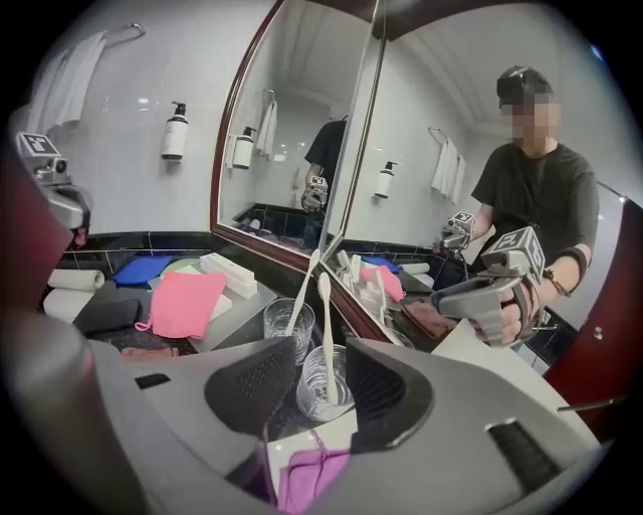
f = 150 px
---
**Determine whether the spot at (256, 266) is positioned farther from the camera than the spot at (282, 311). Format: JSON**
{"answer": true}

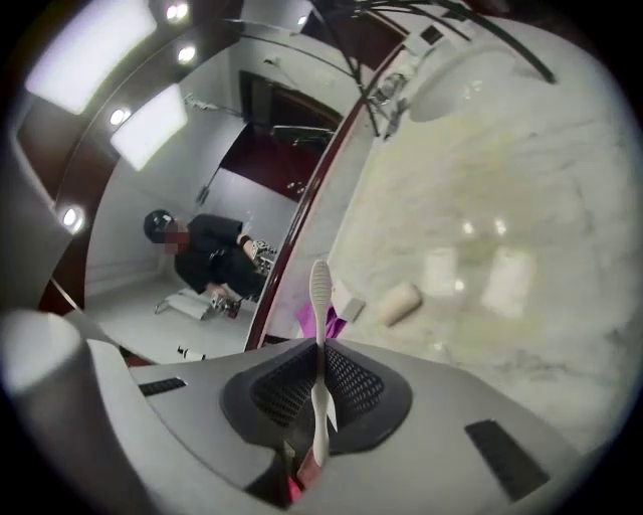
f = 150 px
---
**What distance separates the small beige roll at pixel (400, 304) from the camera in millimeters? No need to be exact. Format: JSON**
{"answer_mm": 150}

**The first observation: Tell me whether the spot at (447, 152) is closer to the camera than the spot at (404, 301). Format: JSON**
{"answer": false}

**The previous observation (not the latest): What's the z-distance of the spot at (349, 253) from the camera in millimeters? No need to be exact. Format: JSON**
{"answer_mm": 755}

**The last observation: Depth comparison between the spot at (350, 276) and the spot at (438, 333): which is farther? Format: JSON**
{"answer": "spot at (350, 276)"}

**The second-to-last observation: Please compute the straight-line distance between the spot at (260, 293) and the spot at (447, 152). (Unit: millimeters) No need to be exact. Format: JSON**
{"answer_mm": 1256}

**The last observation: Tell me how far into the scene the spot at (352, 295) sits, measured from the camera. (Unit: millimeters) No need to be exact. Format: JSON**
{"answer_mm": 225}

